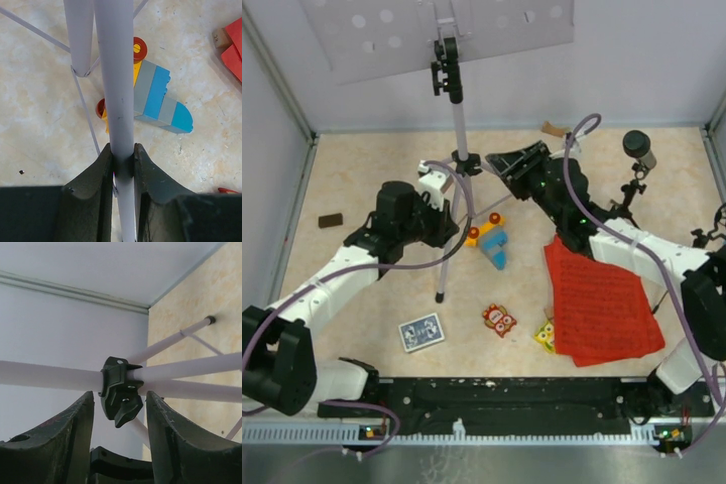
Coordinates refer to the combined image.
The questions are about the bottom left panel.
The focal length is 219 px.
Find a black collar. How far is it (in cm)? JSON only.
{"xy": [116, 378], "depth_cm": 18.3}
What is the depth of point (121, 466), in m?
0.25
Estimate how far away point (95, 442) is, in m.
0.69
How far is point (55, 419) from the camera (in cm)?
9.4
